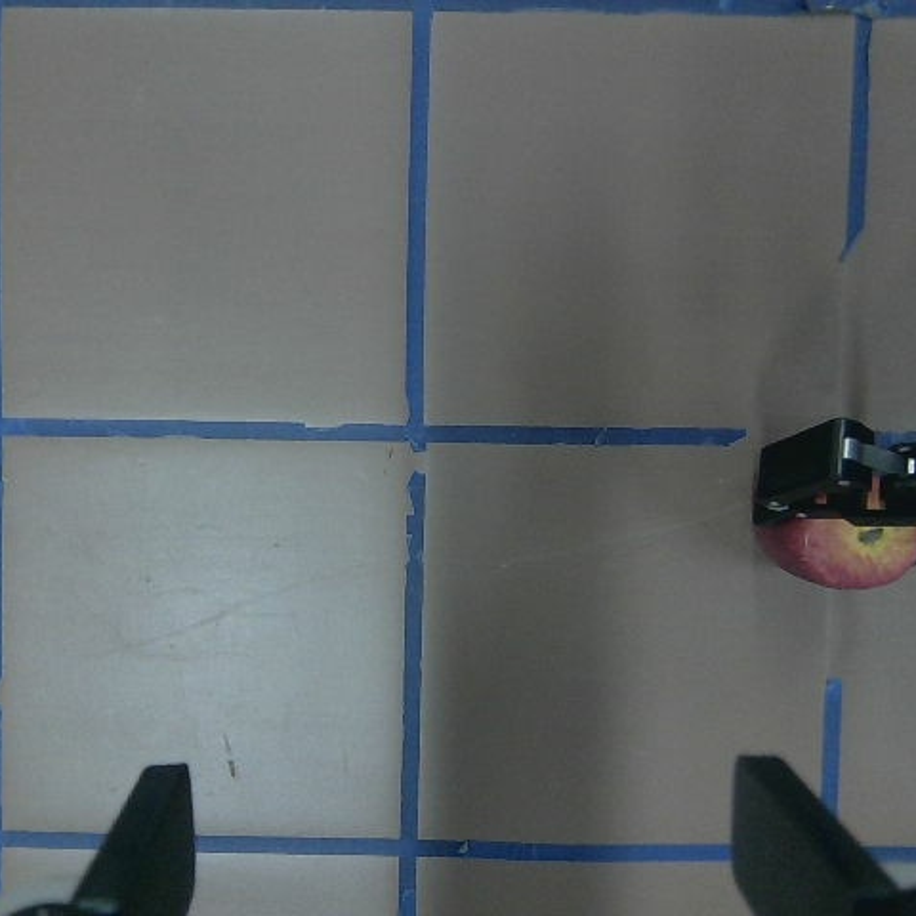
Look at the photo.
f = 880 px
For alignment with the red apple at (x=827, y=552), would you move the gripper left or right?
right
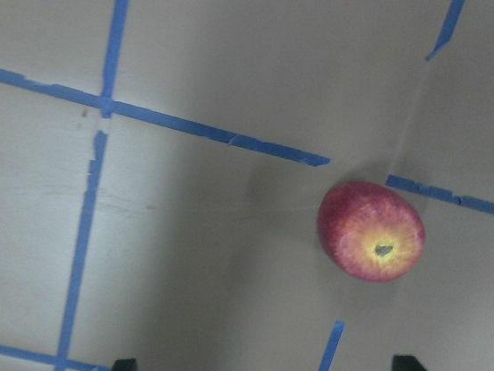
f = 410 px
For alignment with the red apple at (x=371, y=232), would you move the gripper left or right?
right
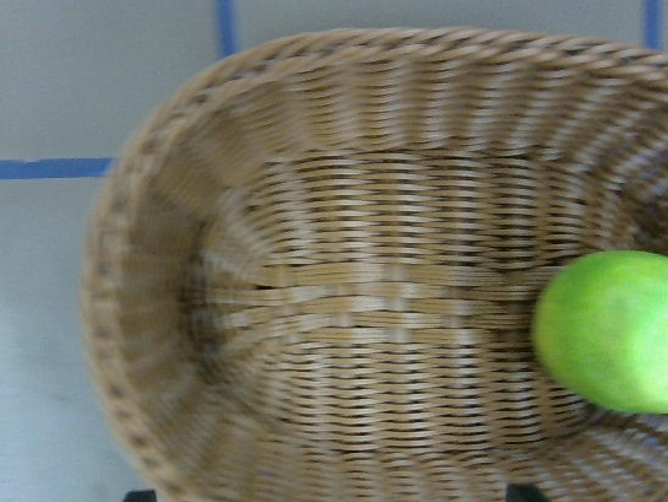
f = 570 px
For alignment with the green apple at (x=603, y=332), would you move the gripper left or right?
right
